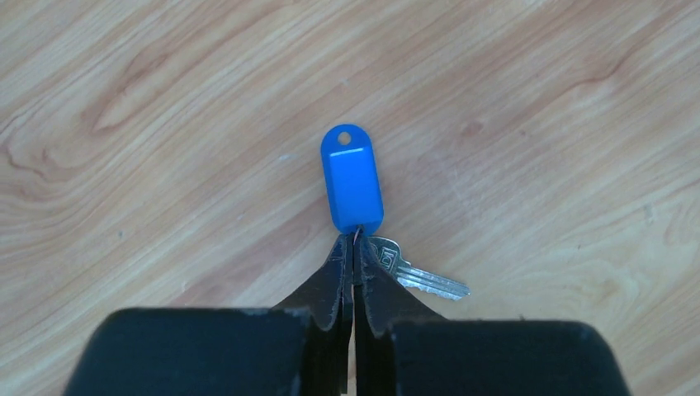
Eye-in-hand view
The distance between the camera and pixel (418, 30) comes out to 6.0 inches.
Seen from the camera, pixel (159, 53) lies at a depth of 6.2 inches.
From the look of it, pixel (656, 233) is 5.9 inches from the camera.
From the lens, pixel (399, 163) is about 6.1 inches away.
The distance of pixel (682, 294) from pixel (656, 233) is about 1.1 inches.
The camera sees pixel (406, 40) at a depth of 6.0 inches.
